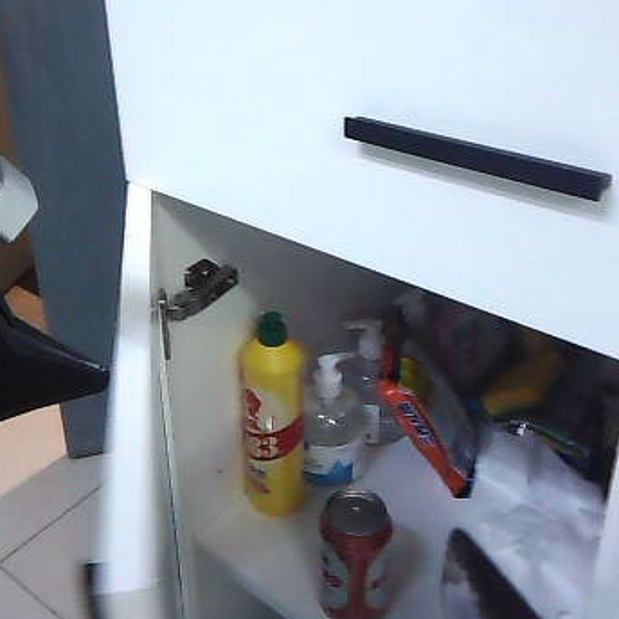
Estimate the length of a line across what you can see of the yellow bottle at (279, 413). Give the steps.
Real size ≈ 5.9 cm
Edge pixels: (242, 413), (301, 413)
Size in the image = 301 − 242 = 59 px
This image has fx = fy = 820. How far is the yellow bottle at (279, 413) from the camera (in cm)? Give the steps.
Distance from the camera = focal length × real size / size in the image = 820 × 5.9 / 59 = 82.0 cm
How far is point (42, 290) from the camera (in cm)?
150.0
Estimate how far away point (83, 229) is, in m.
1.41
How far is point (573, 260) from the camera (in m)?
0.41
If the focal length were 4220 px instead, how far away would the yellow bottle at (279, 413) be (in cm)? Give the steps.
Distance from the camera = focal length × real size / size in the image = 4220 × 5.9 / 59 = 422.0 cm
